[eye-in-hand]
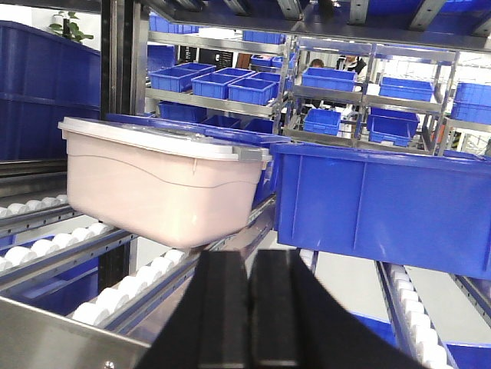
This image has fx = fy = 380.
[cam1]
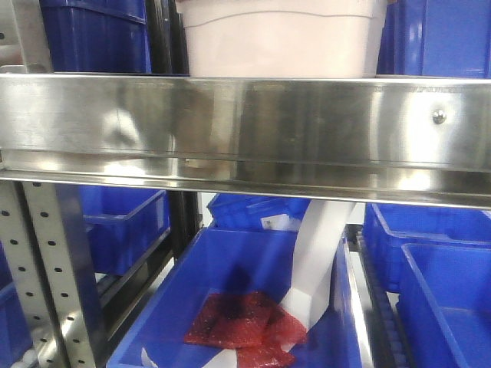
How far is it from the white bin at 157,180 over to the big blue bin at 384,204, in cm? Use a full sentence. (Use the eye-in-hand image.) Measured point to point, the white bin at 157,180 and the big blue bin at 384,204 are 34.3 cm apart.
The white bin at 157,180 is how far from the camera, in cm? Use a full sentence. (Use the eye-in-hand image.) The camera sees the white bin at 157,180 at a depth of 51.3 cm.
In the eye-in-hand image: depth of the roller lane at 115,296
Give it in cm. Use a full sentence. The distance from the camera to the roller lane at 115,296 is 39.2 cm.
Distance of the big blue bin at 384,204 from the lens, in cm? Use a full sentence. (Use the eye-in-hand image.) The distance from the camera to the big blue bin at 384,204 is 58.7 cm.
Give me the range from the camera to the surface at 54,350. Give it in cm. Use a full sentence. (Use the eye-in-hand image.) Seen from the camera, the surface at 54,350 lies at a depth of 27.8 cm.
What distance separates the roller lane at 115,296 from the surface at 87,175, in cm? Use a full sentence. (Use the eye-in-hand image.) The straight-line distance between the roller lane at 115,296 and the surface at 87,175 is 26.4 cm.
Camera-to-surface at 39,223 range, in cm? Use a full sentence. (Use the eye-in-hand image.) The surface at 39,223 appears at a camera distance of 63.1 cm.
